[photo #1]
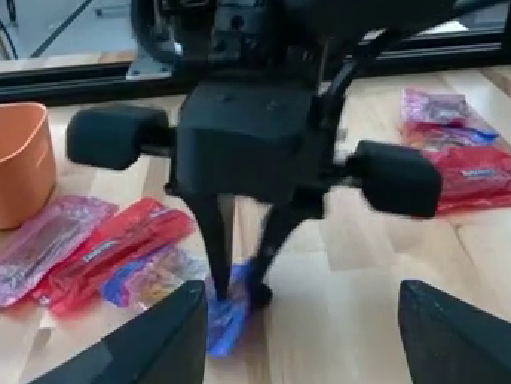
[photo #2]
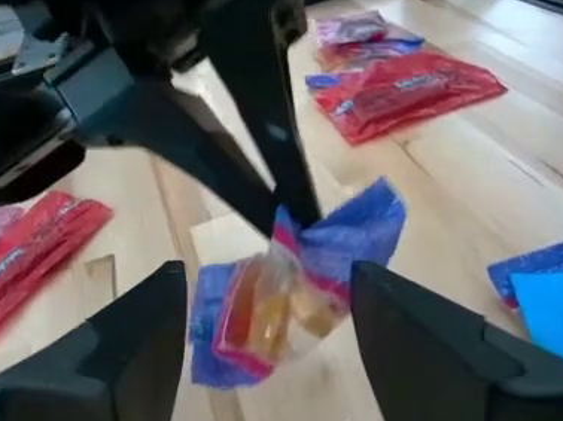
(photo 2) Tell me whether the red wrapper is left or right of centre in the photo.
left

